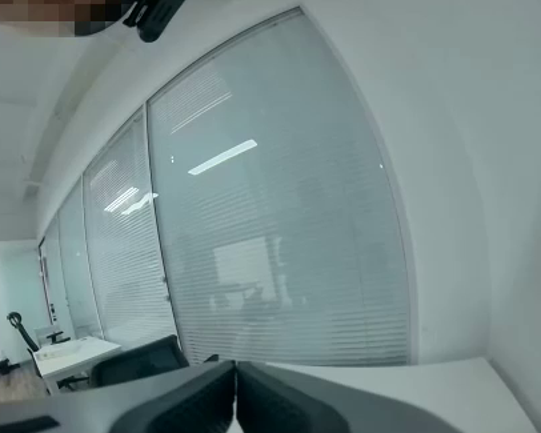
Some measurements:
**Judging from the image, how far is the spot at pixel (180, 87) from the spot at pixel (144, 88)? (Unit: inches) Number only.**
16.6

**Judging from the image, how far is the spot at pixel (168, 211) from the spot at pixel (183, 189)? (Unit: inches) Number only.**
5.7

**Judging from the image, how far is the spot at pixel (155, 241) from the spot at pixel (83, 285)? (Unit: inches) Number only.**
52.6

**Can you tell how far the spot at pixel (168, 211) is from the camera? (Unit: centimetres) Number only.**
98.0

